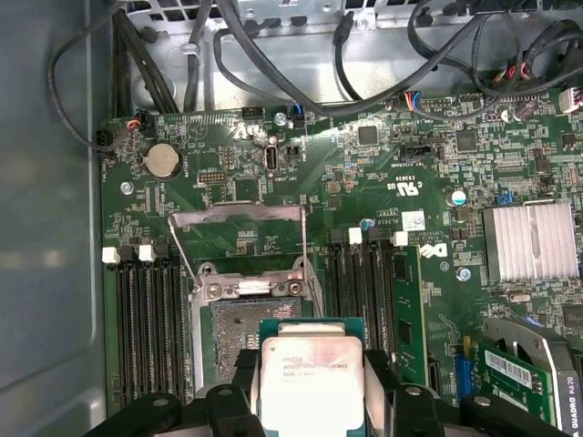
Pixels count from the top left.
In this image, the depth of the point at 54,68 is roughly 18 cm.
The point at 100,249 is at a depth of 21 cm.
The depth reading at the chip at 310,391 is 15 cm.
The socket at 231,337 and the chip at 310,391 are 7 cm apart.
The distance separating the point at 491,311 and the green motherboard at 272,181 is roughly 15 cm.
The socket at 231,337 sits 21 cm from the camera.
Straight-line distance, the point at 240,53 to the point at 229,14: 9 cm.
